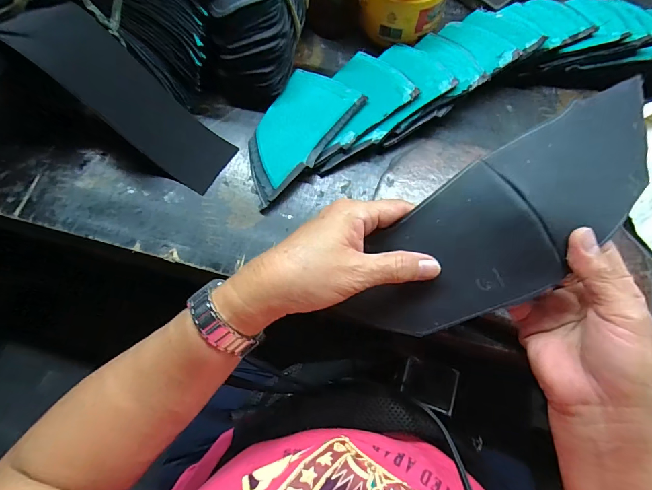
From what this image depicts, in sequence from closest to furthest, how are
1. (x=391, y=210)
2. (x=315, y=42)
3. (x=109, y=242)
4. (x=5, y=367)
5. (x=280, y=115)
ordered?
(x=391, y=210)
(x=109, y=242)
(x=280, y=115)
(x=315, y=42)
(x=5, y=367)

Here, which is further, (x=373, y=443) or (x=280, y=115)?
(x=280, y=115)

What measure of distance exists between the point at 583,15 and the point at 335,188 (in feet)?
1.09

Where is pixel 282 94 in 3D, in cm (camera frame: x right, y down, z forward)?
(-4.8, -16.5, 41.3)

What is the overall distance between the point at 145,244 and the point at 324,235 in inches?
8.66

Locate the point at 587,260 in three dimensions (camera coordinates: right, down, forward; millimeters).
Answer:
(162, 9, 233)

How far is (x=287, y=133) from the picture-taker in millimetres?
394

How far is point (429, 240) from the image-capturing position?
26.4cm

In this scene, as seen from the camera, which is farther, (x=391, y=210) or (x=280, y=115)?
(x=280, y=115)

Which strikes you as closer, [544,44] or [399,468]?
[399,468]

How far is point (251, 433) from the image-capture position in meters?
0.36

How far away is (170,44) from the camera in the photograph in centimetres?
37.1

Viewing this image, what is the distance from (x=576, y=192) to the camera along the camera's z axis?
254 millimetres

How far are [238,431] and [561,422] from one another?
27.8 cm

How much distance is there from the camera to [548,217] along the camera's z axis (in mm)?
240

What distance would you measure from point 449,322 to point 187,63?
0.35 metres

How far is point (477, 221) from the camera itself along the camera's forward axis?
25.0cm

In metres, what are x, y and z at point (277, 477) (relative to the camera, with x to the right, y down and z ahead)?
(-0.031, 0.151, 0.244)

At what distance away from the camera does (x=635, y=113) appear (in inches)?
11.24

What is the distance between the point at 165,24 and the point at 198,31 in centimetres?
3.2

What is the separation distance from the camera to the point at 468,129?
41.2cm

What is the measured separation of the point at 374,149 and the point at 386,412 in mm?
265

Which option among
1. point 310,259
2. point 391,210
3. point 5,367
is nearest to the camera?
point 310,259
